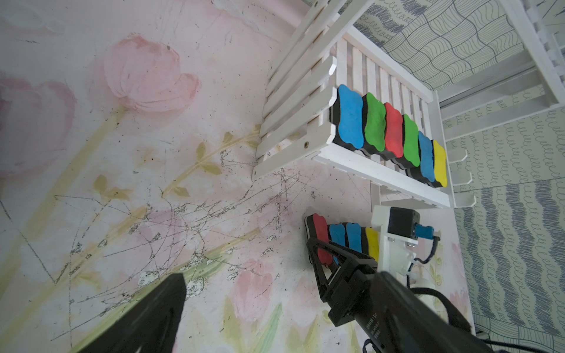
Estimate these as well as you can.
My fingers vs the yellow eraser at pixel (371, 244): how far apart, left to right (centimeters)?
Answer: Best guess: 17.8 centimeters to the right.
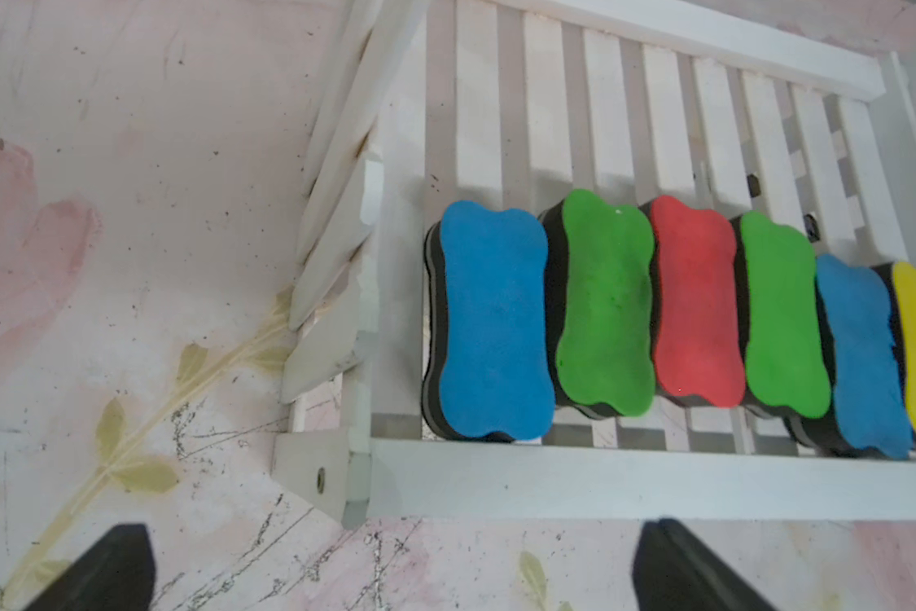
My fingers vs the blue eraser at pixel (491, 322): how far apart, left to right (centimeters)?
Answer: Best guess: 3.0 centimeters to the right.
